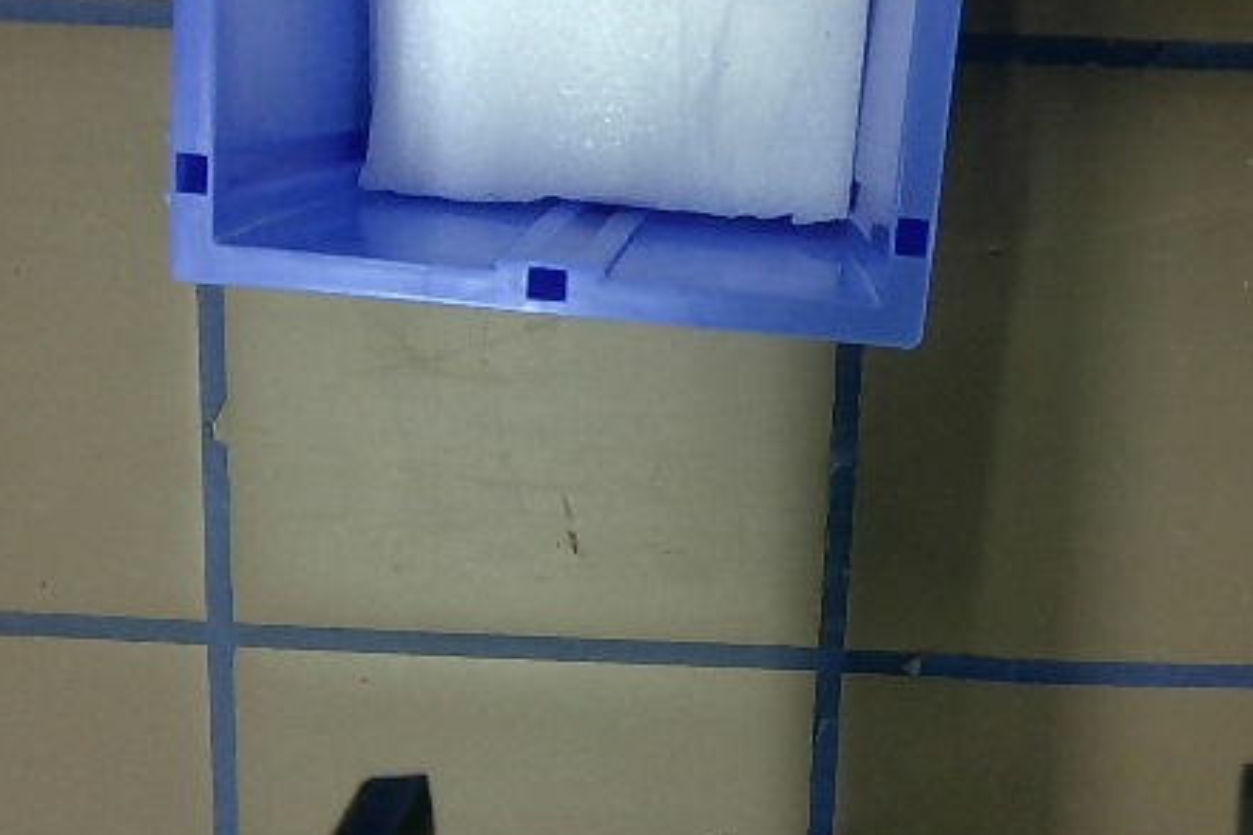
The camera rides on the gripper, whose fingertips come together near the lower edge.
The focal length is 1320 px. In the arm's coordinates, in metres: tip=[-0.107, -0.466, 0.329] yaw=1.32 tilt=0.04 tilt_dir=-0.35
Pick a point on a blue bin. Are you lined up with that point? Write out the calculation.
Blue bin: pixel (271, 1)
Going straight down, the gripper lands at: (766, 347)
Offset right in the picture ~ -0.141 m
Offset up in the picture ~ 0.120 m
Picture right, in the arm's axes = (cos(yaw), sin(yaw)) = (cos(1.32), sin(1.32)) = (0.248, 0.969)
Picture up, in the arm's axes = (-sin(yaw), cos(yaw)) = (-0.969, 0.248)
Move = offset right * picture right + offset up * picture up = -0.141 * (0.248, 0.969) + 0.120 * (-0.969, 0.248) = (-0.151, -0.107) m
Target = tip + move = (-0.107, -0.466) + (-0.151, -0.107) = (-0.258, -0.573) m
Distance to move = sqrt((-0.151)**2 + (-0.107)**2) = 0.185 m
Lined up (within 0.02 m)? 0.185 >= 0.02, so no
